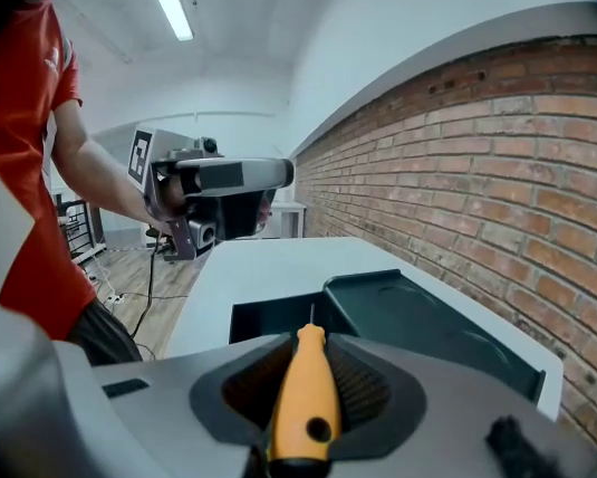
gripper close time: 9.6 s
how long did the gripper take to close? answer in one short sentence the gripper took 9.6 s to close.
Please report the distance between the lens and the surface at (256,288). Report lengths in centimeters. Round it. 36 centimeters
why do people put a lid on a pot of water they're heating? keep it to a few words so it boils faster
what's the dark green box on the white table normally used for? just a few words storing or carrying things
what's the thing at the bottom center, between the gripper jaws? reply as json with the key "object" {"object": "screwdriver"}
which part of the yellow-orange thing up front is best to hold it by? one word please handle
